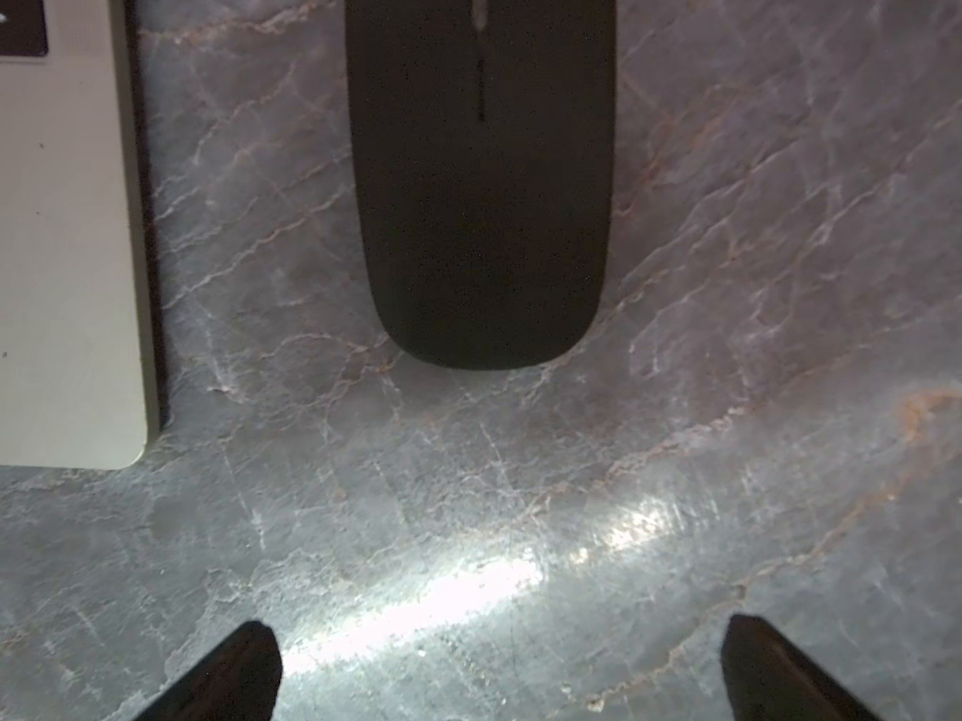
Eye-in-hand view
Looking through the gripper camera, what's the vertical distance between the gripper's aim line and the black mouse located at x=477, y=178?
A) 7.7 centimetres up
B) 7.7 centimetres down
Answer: A) 7.7 centimetres up
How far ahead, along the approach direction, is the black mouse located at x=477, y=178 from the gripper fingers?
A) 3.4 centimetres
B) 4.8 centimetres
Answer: B) 4.8 centimetres
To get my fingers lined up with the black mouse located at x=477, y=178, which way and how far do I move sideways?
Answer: 0.5 centimetres to the left
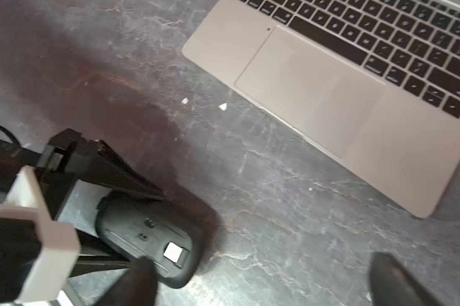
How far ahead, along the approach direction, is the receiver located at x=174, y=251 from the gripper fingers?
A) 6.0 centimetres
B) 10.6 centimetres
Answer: B) 10.6 centimetres
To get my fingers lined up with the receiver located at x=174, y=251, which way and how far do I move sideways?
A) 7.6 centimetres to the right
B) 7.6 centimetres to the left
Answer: B) 7.6 centimetres to the left
